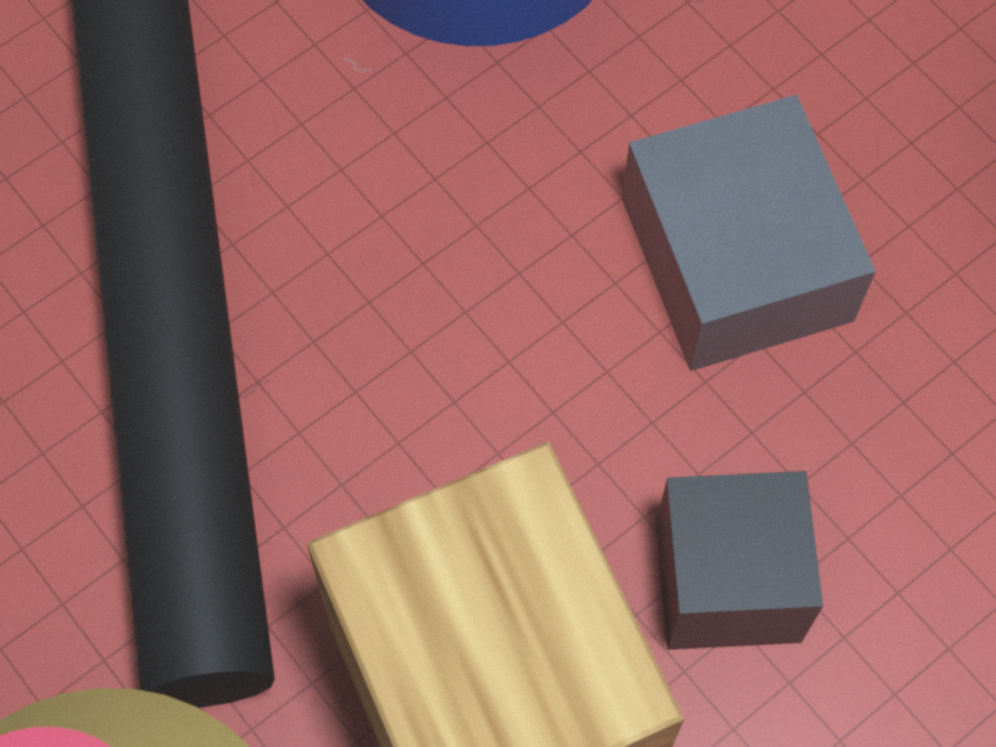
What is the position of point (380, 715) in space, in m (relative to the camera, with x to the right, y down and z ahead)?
(-0.019, 0.056, 0.314)

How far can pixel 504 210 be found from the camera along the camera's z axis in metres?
0.413

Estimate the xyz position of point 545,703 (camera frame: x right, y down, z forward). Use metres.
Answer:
(0.008, 0.054, 0.315)

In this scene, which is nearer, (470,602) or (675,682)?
(470,602)

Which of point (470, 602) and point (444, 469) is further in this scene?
point (444, 469)

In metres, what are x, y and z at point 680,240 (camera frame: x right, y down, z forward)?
(0.036, -0.026, 0.383)

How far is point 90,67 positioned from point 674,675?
17.3cm

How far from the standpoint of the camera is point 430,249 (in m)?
0.409

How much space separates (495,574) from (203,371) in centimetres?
8.3

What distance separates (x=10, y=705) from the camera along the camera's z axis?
37.1 centimetres

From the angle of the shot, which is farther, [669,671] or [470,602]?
[669,671]

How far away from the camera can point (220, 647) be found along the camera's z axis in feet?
1.148

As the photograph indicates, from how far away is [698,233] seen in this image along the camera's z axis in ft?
1.259

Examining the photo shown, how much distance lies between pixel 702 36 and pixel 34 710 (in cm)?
22.7

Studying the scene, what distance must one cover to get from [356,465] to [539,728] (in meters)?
0.093

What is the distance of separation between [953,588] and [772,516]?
0.156 feet

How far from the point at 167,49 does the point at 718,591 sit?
161 millimetres

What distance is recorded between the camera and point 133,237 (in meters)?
0.382

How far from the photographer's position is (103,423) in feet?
1.290

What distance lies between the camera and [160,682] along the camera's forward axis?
1.145 ft

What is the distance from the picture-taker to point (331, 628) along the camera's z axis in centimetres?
37.4
